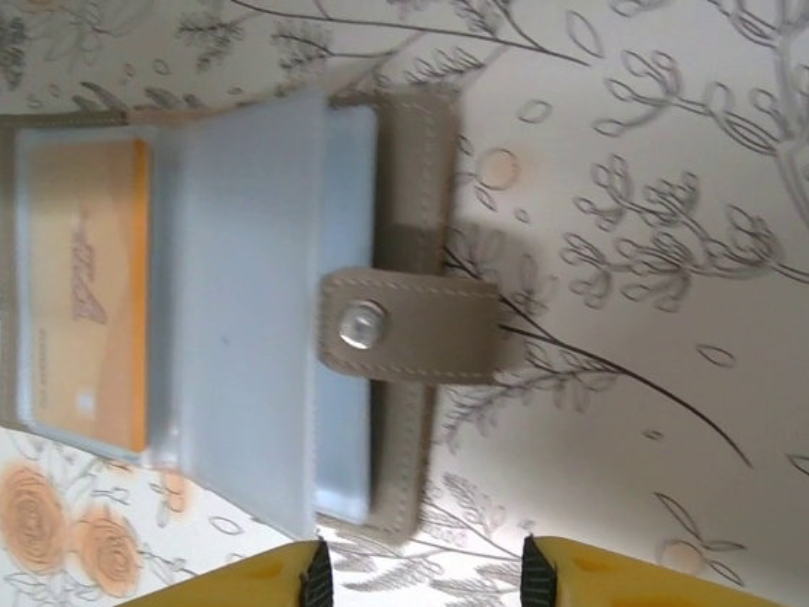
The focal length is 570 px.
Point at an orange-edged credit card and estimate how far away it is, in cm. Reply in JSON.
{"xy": [86, 188], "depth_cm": 16.3}
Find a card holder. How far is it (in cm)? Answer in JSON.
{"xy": [266, 192], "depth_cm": 13.3}
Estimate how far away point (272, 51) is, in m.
0.145
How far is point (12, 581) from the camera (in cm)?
21.0
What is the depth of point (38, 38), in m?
0.182
